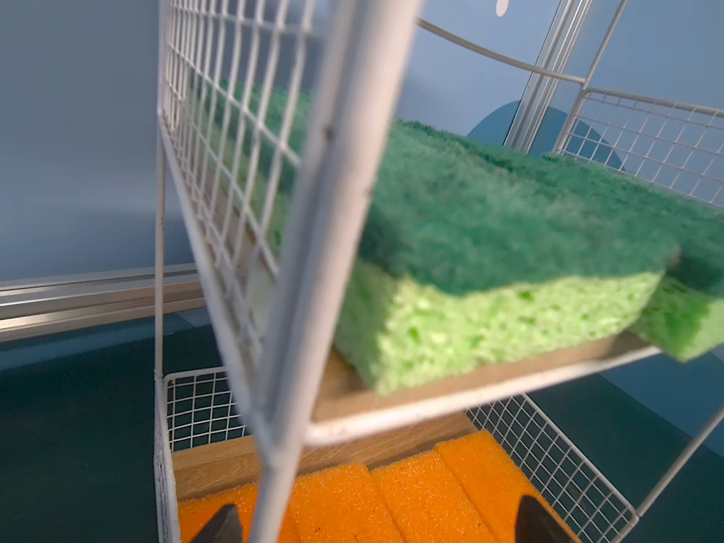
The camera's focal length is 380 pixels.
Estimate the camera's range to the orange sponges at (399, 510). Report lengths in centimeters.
I'd say 27.6 cm.

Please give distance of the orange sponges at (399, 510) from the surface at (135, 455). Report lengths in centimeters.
Straight line: 19.5 cm.

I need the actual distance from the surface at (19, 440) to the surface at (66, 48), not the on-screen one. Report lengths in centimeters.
approx 25.0 cm

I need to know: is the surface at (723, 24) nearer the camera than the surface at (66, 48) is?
No.

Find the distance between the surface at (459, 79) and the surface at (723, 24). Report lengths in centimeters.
Looks like 35.2 cm.

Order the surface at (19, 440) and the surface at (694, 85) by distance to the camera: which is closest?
Closer: the surface at (19, 440)

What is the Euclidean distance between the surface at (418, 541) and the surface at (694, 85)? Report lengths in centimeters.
Roughly 64.3 cm.

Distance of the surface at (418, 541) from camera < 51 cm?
Yes.

